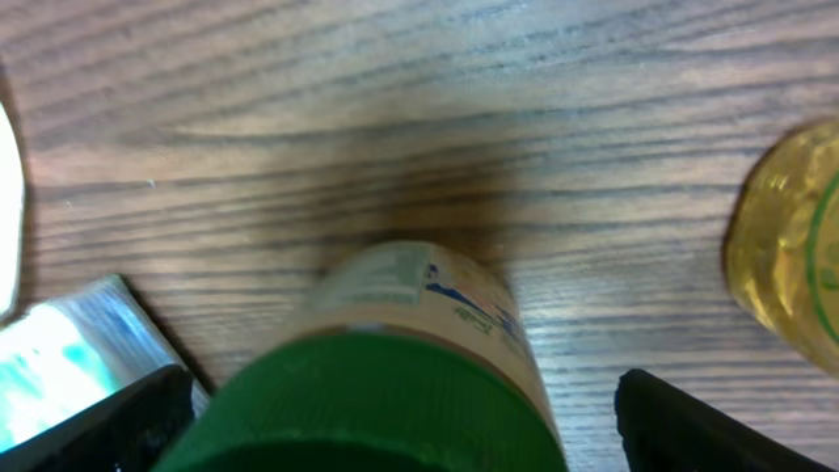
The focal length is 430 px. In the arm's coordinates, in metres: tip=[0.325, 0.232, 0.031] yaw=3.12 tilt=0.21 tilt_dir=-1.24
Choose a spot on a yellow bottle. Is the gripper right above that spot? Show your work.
Yellow bottle: pixel (781, 248)
Going straight down, the gripper lands at: (425, 318)
Error right in the image ≈ 0.085 m
Error up in the image ≈ 0.030 m
Image right, in the arm's axes = (cos(yaw), sin(yaw)) = (cos(3.12), sin(3.12)) = (-1.000, 0.022)
Image up, in the arm's axes = (-sin(yaw), cos(yaw)) = (-0.022, -1.000)
Move = error right × image right + error up × image up = 0.085 × (-1.000, 0.022) + 0.030 × (-0.022, -1.000) = (-0.086, -0.028) m
Target = tip + move = (0.325, 0.232) + (-0.086, -0.028) = (0.239, 0.204) m
Length of the move = √((-0.086)² + (-0.028)²) = 0.090 m
Lined up (within 0.02 m)? 0.090 ≥ 0.02, so no
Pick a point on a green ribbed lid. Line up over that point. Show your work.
Green ribbed lid: pixel (357, 400)
Going straight down, the gripper lands at: (425, 318)
Error right in the image ≈ -0.005 m
Error up in the image ≈ 0.024 m, after correcting for the viewing angle (in raw pixels, the point is below the landing spot)
Image right, in the arm's axes = (cos(yaw), sin(yaw)) = (cos(3.12), sin(3.12)) = (-1.000, 0.022)
Image up, in the arm's axes = (-sin(yaw), cos(yaw)) = (-0.022, -1.000)
Move = error right × image right + error up × image up = -0.005 × (-1.000, 0.022) + 0.024 × (-0.022, -1.000) = (0.004, -0.024) m
Target = tip + move = (0.325, 0.232) + (0.004, -0.024) = (0.329, 0.208) m
Length of the move = √(0.004² + (-0.024)²) = 0.024 m
Lined up already (within 0.02 m)? 0.024 ≥ 0.02, so no
